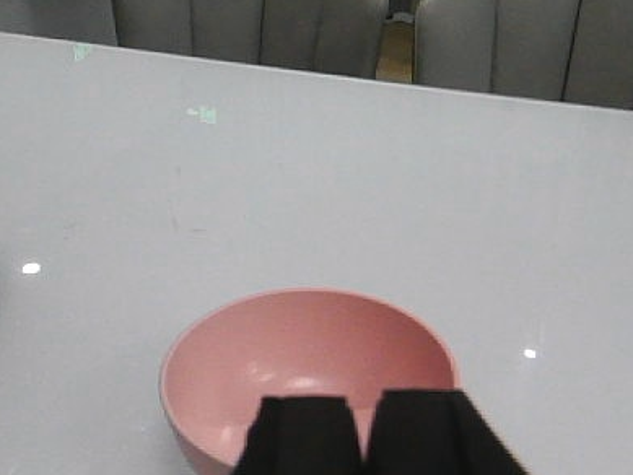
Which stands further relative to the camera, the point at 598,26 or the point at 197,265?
the point at 598,26

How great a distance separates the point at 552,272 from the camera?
556mm

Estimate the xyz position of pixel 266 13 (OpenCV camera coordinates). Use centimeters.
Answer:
(-9.0, -40.0, 143.7)

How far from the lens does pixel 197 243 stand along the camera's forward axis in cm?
57.8

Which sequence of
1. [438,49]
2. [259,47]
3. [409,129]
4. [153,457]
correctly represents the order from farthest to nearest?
1. [259,47]
2. [438,49]
3. [409,129]
4. [153,457]

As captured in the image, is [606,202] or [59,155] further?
[59,155]

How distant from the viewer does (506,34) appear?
1.271 metres

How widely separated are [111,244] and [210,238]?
0.226 feet

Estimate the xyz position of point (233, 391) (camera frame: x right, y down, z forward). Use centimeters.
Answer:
(-4.1, 7.7, 40.2)

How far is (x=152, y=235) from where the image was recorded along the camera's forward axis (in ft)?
1.918

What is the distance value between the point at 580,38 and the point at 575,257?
0.797 metres

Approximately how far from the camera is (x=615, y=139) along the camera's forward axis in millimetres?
777

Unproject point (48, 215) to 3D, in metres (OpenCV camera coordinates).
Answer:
(-0.200, -0.016, 0.607)

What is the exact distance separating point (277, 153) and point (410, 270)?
0.220 m

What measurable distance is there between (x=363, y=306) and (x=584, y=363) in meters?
0.149

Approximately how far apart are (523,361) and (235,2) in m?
1.117

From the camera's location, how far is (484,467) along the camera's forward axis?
0.091m

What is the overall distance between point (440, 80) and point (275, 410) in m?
1.186

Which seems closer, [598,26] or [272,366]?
[272,366]

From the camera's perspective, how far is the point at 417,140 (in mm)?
759

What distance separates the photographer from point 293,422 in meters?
0.103

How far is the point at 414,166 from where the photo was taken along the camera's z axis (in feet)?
2.319

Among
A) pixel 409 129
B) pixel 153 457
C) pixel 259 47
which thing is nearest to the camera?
pixel 153 457
